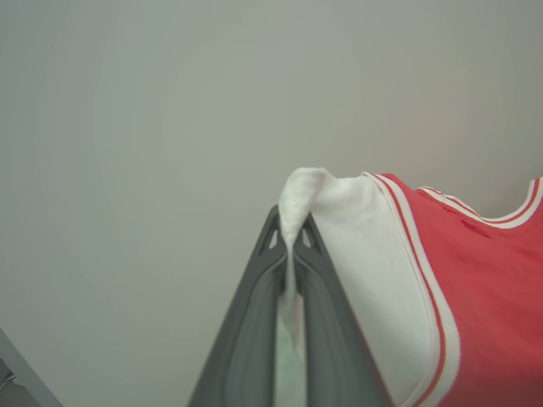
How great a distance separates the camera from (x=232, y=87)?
28.1 cm

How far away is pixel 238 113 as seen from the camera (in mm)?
288

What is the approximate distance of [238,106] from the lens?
0.940ft

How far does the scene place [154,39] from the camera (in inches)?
10.41

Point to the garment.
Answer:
[511,294]

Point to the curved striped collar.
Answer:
(511,217)

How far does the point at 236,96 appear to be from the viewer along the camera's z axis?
0.284 m

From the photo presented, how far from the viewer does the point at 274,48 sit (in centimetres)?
27.4
